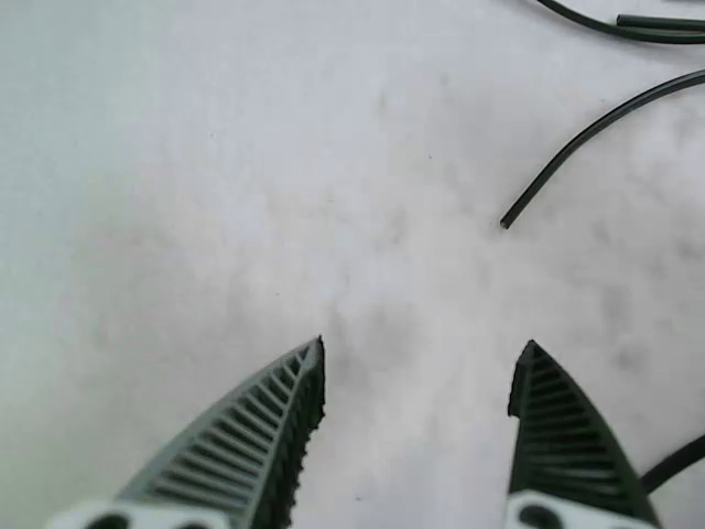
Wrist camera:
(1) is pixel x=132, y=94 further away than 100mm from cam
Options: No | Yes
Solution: Yes
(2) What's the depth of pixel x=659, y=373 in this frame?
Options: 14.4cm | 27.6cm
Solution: 14.4cm
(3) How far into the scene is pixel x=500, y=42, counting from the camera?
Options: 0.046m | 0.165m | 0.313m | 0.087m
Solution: 0.165m
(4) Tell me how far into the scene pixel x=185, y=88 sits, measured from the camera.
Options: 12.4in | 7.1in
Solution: 7.1in
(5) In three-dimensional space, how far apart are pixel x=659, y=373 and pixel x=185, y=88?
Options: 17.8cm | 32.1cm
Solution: 17.8cm
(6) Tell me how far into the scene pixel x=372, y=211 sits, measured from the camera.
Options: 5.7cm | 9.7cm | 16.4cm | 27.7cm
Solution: 16.4cm
